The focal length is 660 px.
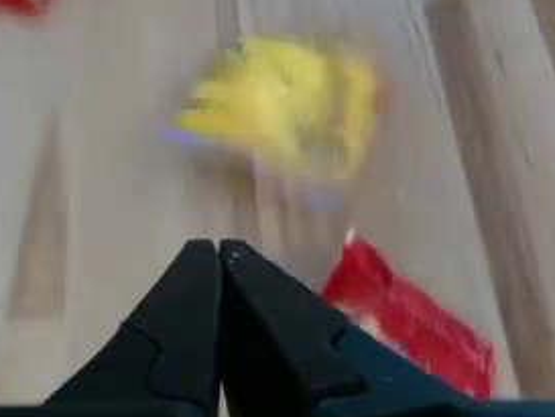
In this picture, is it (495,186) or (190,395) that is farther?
(495,186)

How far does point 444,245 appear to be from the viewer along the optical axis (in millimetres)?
281

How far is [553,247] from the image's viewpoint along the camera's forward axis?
0.897 feet

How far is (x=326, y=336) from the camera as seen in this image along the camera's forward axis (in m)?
0.074

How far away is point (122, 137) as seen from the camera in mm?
326

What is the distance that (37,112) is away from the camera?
0.342 meters

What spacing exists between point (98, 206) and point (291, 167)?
95 mm

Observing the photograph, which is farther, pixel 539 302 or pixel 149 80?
pixel 149 80

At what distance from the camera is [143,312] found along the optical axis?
7.7cm

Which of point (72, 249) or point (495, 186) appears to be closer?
point (495, 186)

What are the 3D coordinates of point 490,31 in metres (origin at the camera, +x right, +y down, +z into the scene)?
(0.094, -0.080, 0.310)

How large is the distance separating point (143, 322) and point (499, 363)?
0.704 feet

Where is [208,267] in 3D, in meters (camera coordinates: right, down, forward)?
(-0.010, 0.008, 0.093)

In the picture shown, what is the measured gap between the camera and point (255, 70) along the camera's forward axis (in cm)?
31.3

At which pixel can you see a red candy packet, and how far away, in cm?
(413, 322), 26.2 cm

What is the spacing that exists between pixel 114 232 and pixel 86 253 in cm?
1.7

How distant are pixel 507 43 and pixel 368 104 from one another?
6.5 cm

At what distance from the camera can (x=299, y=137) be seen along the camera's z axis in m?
0.307
